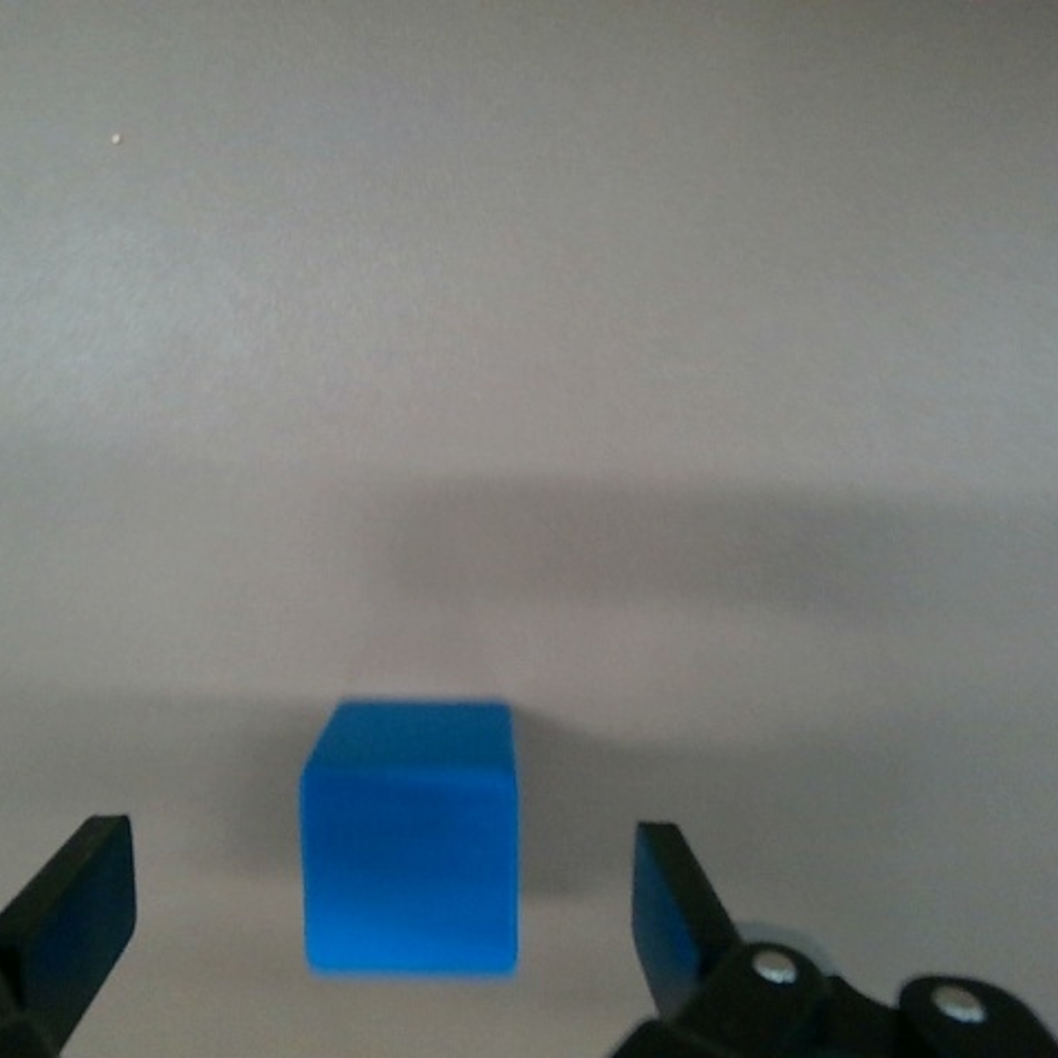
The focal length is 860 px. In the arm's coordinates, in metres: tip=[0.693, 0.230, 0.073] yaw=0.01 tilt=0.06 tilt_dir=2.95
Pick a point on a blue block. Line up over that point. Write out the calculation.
Blue block: pixel (411, 869)
Going straight down, the gripper lands at: (405, 790)
Error right in the picture ≈ 0.001 m
Error up in the picture ≈ -0.019 m
Picture right, in the arm's axes = (cos(yaw), sin(yaw)) = (cos(0.01), sin(0.01)) = (1.000, 0.010)
Picture up, in the arm's axes = (-sin(yaw), cos(yaw)) = (-0.010, 1.000)
Move = error right × picture right + error up × picture up = 0.001 × (1.000, 0.010) + (-0.019) × (-0.010, 1.000) = (0.001, -0.019) m
Goal = tip + move = (0.693, 0.230) + (0.001, -0.019) = (0.694, 0.211) m
Distance to move = √(0.001² + (-0.019)²) = 0.019 m
Already lined up (within 0.02 m)? 0.019 < 0.02, so yes
